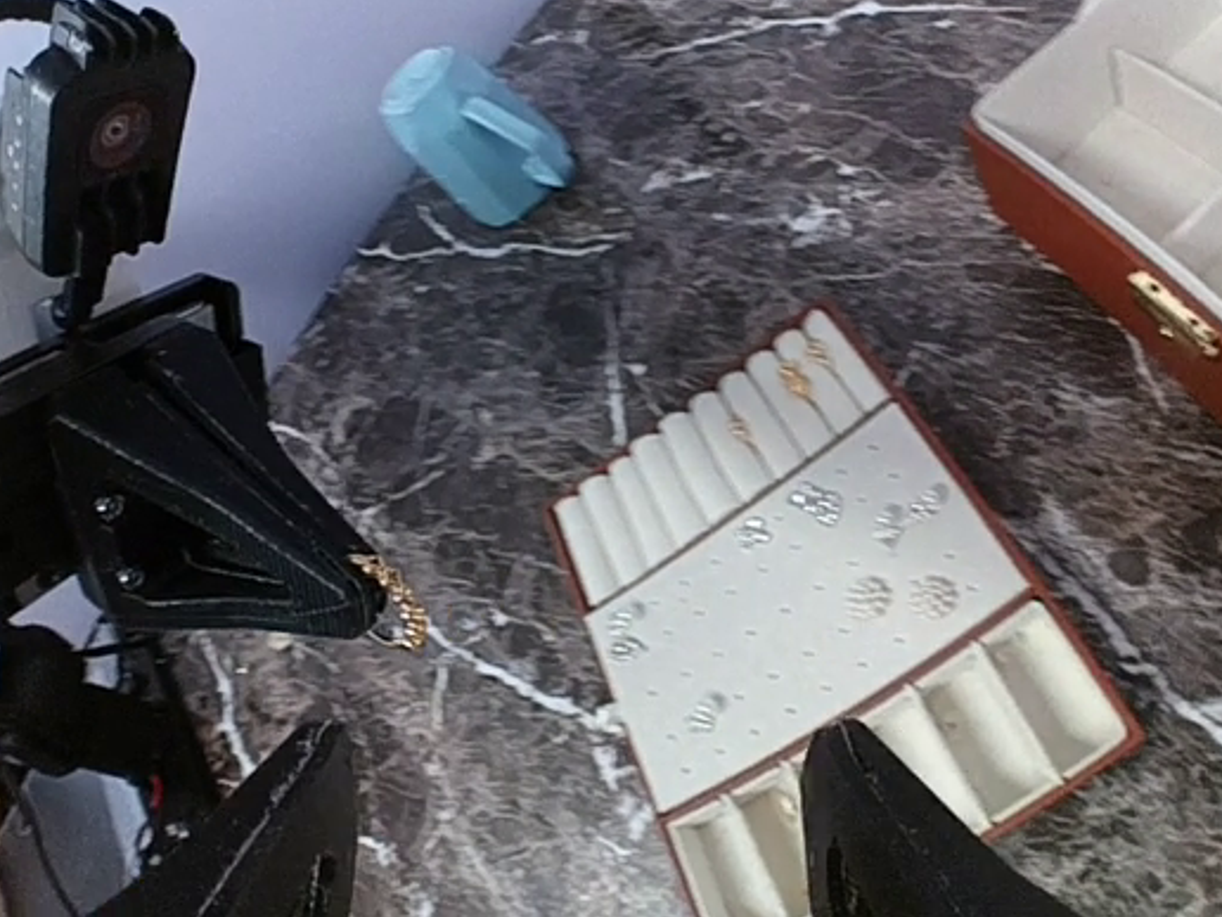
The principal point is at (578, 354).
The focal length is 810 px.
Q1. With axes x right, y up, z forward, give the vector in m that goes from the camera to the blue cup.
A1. (-0.063, 0.134, 0.488)

